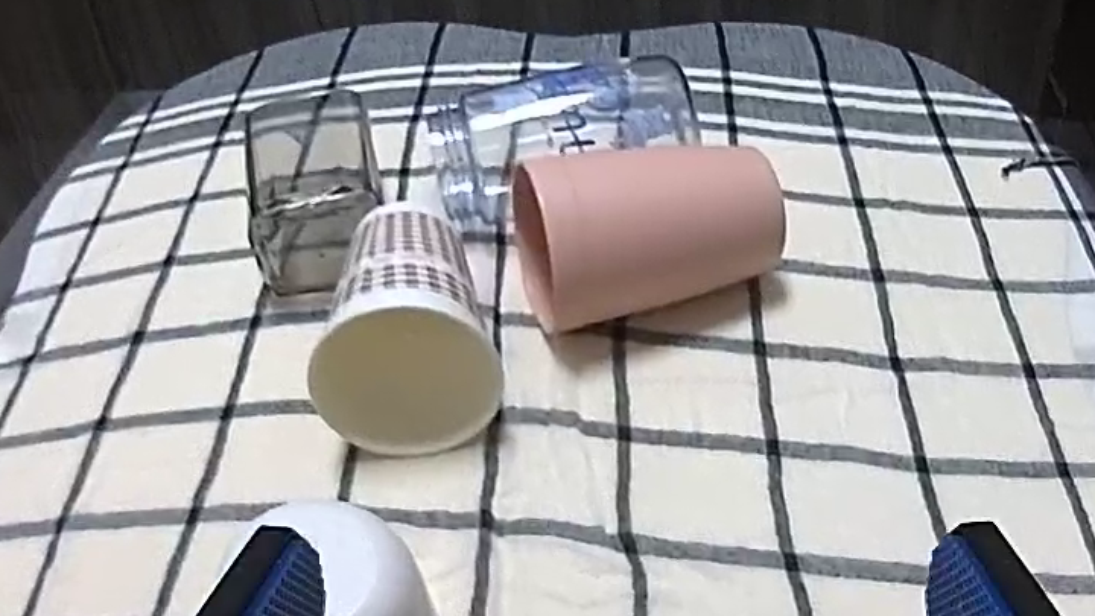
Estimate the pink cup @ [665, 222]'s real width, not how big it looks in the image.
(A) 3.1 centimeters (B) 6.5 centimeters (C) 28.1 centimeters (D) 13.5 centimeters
B
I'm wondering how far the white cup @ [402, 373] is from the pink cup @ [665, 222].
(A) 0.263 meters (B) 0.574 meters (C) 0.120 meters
C
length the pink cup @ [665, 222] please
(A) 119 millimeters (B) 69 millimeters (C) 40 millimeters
A
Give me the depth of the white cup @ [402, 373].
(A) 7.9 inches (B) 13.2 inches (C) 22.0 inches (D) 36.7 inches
B
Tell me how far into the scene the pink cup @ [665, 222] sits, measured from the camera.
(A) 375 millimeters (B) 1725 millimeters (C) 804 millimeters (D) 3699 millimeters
A
